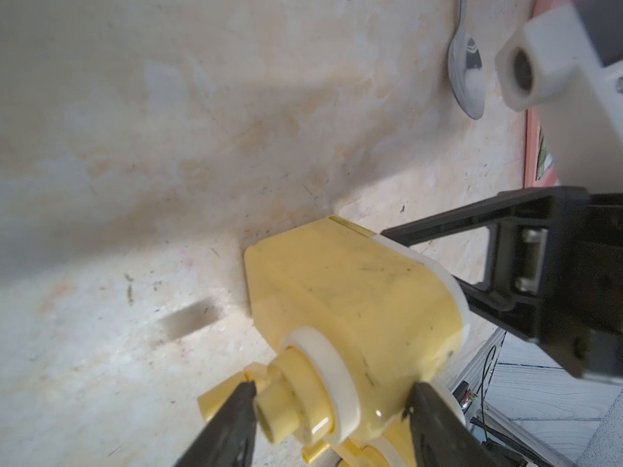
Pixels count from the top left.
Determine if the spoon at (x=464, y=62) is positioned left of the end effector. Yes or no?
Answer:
No
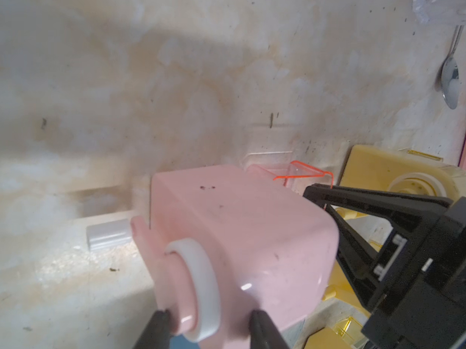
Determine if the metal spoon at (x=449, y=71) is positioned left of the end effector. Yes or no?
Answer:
No
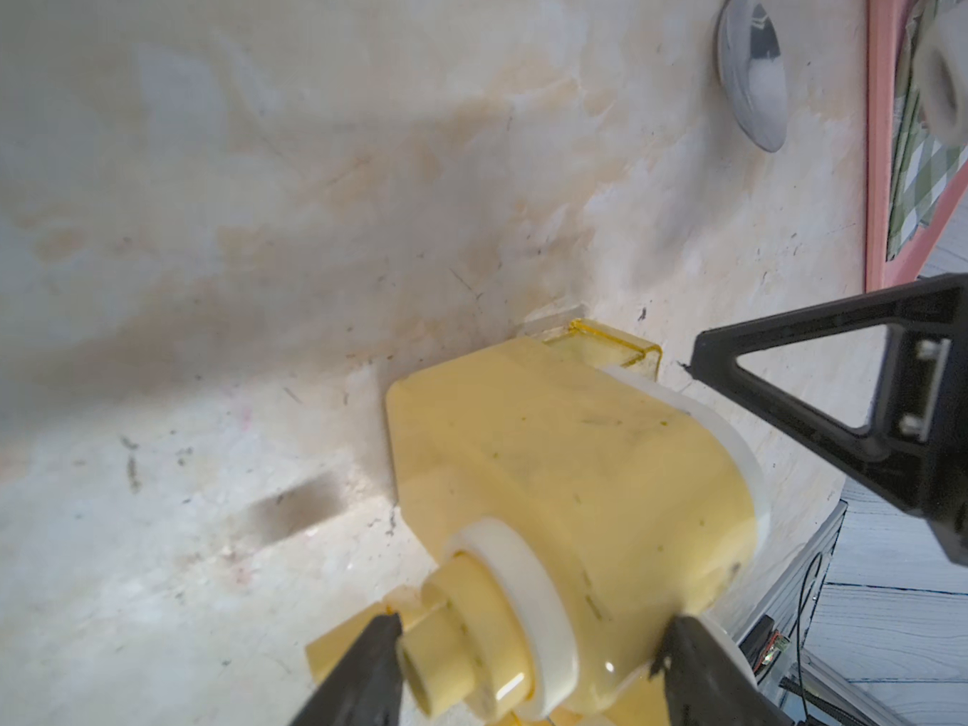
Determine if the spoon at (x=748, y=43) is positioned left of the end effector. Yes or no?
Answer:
No
